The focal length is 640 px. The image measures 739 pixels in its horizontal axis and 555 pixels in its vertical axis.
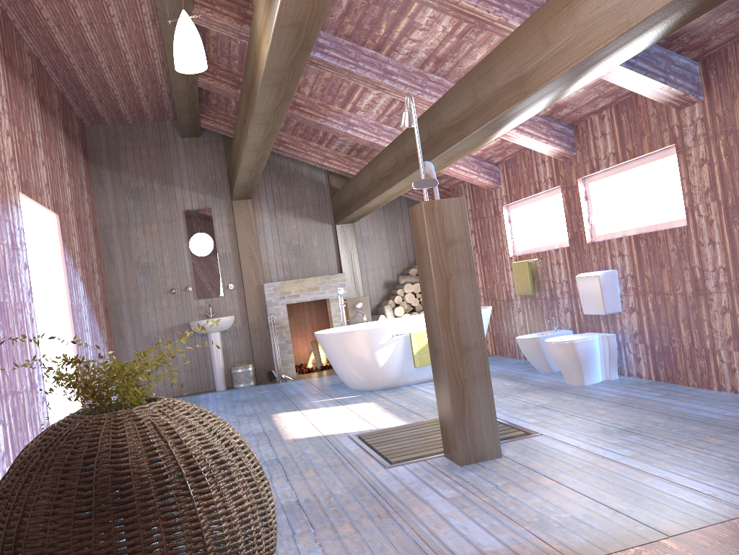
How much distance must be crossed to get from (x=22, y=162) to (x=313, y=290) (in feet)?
14.0

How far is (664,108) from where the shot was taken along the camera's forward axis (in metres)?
4.56

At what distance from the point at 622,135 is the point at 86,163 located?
6.30m

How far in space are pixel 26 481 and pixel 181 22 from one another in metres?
2.54

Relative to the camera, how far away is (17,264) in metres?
4.57

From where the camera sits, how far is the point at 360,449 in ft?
13.9

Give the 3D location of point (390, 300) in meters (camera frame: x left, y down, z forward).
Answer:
(-0.28, 0.31, 8.76)

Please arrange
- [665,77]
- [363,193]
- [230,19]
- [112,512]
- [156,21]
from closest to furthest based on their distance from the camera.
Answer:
1. [112,512]
2. [665,77]
3. [230,19]
4. [156,21]
5. [363,193]

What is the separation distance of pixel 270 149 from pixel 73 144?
111 inches

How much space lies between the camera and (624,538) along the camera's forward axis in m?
2.36

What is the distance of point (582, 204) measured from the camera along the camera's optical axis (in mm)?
5724

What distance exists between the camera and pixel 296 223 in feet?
29.1

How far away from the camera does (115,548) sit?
1.80 metres

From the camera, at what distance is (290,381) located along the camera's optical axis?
27.1ft

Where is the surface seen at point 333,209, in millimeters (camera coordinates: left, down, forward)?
(497, -948, 8897)

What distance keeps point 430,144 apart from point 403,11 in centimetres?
102

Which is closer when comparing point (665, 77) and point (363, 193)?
point (665, 77)

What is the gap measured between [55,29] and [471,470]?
16.4 feet

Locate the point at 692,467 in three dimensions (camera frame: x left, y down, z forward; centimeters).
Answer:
(-151, 89, 300)

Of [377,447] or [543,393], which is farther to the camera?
[543,393]

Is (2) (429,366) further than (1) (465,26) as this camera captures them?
Yes

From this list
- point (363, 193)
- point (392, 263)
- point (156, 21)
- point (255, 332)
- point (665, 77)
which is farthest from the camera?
point (392, 263)

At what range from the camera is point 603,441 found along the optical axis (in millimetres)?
3623
